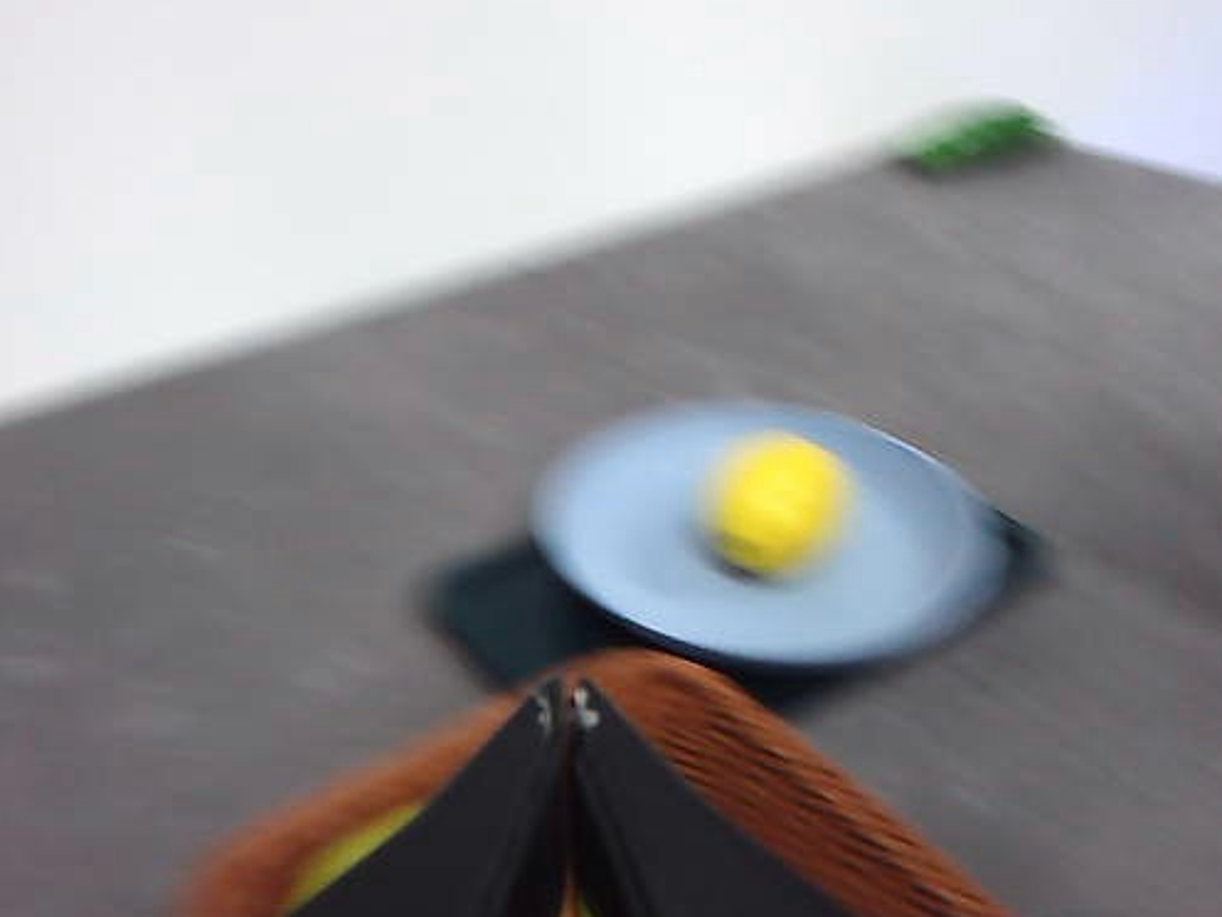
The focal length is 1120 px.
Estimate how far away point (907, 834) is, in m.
0.337
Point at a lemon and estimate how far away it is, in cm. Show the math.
Pixel: (779, 491)
Edge pixels: (744, 567), (807, 442)
Size in pixels = sqrt((807 - 744)**2 + (567 - 442)**2) = 140 px
Physical size ~ 6.9 cm
Distance = focal length * physical size / size in pixels = 1120 * 6.9 / 140 = 55.2 cm
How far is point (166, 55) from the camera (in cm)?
70.0
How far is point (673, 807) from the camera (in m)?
0.098
